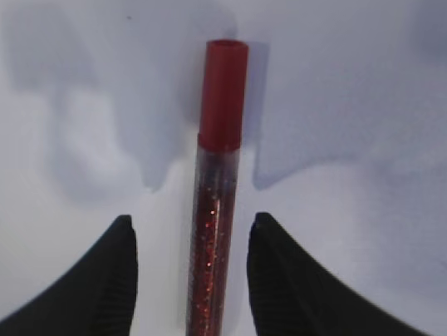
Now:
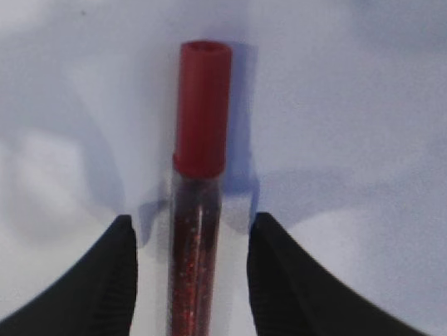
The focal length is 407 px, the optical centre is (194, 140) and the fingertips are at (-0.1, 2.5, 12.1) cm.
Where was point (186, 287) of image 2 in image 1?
[206, 250]
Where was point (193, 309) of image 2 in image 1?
[212, 271]
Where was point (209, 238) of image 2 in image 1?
[227, 205]
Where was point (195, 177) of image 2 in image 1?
[216, 151]
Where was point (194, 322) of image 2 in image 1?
[212, 283]
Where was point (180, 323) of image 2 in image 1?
[200, 284]
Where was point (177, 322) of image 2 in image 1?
[197, 283]
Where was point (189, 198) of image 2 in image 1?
[210, 169]
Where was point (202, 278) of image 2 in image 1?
[220, 242]
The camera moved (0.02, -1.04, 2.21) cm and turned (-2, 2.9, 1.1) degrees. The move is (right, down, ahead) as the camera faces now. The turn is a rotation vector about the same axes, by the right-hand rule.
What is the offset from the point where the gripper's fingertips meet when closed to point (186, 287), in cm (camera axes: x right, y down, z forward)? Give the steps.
Same point in image 1: (206, 250)
Lens distortion: small
Without the rotation = (206, 250) rotated by (2, -2.9, -1.1) degrees = (187, 235)
Shift in y = 235 - 287 = -52 px
Pixels from centre = 235 - 140 = 95 px
Depth = (focal length * move down - pixels from centre * move ahead) / shift = (407 * (-1.04) - 95 * 2.21) / (-52) = (-423.28 - 209.95) / (-52) = -633.23 / (-52) = 12.2 cm
Right of the camera = (x - centre x) * depth / focal length = (186 - 194) * 12.2 / 407 = -0.2 cm
Down from the camera = (y - centre y) * depth / focal length = (287 - 140) * 12.2 / 407 = 4.4 cm
From the fingertips = (right, down, depth) - fingertips = (-0.2, 4.4, 12.2) - (-0.1, 2.5, 12.1) = (-0.1, 1.9, 0.1) cm
Is that point where the fingertips would close? maybe
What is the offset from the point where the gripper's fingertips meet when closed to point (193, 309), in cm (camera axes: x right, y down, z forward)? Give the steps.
Same point in image 1: (212, 271)
Lens distortion: small
Without the rotation = (212, 271) rotated by (2, -2.9, -1.1) degrees = (194, 255)
Shift in y = 255 - 309 = -54 px
Pixels from centre = 255 - 140 = 115 px
Depth = (focal length * move down - pixels from centre * move ahead) / shift = (407 * (-1.04) - 115 * 2.21) / (-54) = (-423.28 - 254.15) / (-54) = -677.43 / (-54) = 12.5 cm
Right of the camera = (x - centre x) * depth / focal length = (193 - 194) * 12.5 / 407 = 0.0 cm
Down from the camera = (y - centre y) * depth / focal length = (309 - 140) * 12.5 / 407 = 5.2 cm
From the fingertips = (right, down, depth) - fingertips = (0.0, 5.2, 12.5) - (-0.1, 2.5, 12.1) = (0.1, 2.7, 0.4) cm
Is that point where the fingertips would close? no
